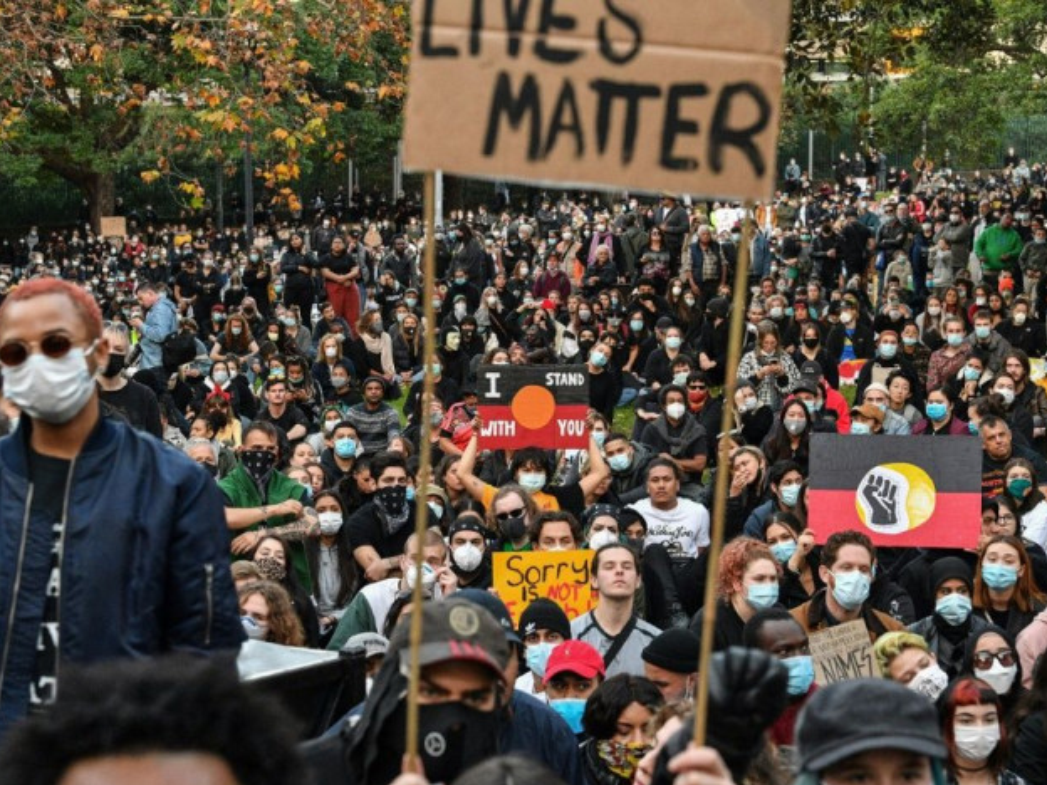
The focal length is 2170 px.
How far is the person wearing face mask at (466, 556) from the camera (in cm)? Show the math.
Edge pixels: (467, 514), (471, 588)
Real span ≈ 38.0 cm
Apparent span = √((471 - 467)² + (588 - 514)²) = 74 px
Distance = focal length · real span / apparent span = 2170 · 38.0 / 74 = 1114.3 cm
